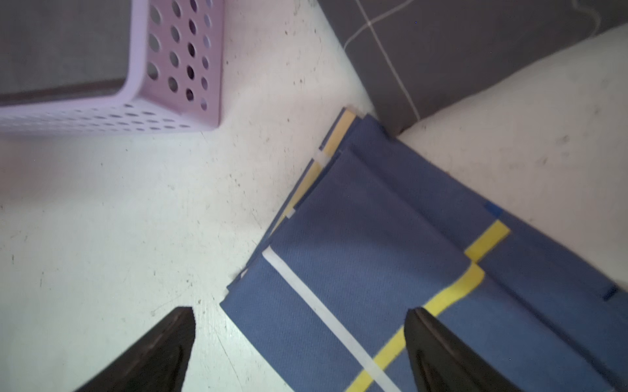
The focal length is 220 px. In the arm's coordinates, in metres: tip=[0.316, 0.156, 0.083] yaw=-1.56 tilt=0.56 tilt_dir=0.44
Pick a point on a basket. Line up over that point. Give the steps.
Basket: at (164, 97)
Spot straight below the gripper: (330, 274)
Offset right in the picture ≈ -0.091 m
Offset up in the picture ≈ 0.107 m
Picture right, in the arm's axes = (cos(yaw), sin(yaw)) = (cos(-1.56), sin(-1.56)) = (0.011, -1.000)
Picture up, in the arm's axes = (-sin(yaw), cos(yaw)) = (1.000, 0.011)
Move = offset right × picture right + offset up × picture up = -0.091 × (0.011, -1.000) + 0.107 × (1.000, 0.011) = (0.106, 0.092) m
Target = tip + move = (0.316, 0.156) + (0.106, 0.092) = (0.422, 0.248) m
Length of the move = √(0.106² + 0.092²) = 0.140 m
Lined up before moving (within 0.02 m)? 0.140 ≥ 0.02, so no
